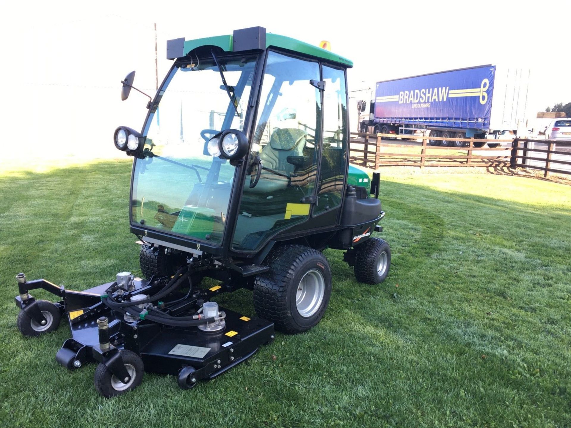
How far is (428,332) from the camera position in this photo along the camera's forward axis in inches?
145

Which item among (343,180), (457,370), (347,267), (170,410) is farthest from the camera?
(347,267)

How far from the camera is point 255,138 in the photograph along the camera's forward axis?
319 centimetres

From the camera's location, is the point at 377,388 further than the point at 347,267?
No

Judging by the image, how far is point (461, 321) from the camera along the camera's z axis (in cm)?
392

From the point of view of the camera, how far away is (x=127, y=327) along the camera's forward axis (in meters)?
2.80

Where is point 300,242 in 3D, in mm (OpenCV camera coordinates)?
(130, 249, 3949)

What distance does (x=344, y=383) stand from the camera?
292 centimetres

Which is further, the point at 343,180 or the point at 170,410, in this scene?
the point at 343,180

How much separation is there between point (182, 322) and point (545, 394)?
243 centimetres

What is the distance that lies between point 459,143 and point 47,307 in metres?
21.6

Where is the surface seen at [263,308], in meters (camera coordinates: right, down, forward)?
(-0.17, 0.71, 3.36)

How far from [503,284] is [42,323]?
4.47 meters

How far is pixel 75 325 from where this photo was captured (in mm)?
3203

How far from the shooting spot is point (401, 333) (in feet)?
12.0

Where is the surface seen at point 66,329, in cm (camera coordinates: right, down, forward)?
(-168, 89, 341)

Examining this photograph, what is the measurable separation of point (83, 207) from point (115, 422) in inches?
244

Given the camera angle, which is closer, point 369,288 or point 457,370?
point 457,370

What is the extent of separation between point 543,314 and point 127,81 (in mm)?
4144

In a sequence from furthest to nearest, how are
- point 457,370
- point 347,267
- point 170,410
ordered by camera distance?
point 347,267
point 457,370
point 170,410

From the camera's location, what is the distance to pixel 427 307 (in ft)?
13.8

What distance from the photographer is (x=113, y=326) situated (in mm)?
3059

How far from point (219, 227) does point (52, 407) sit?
1.46m
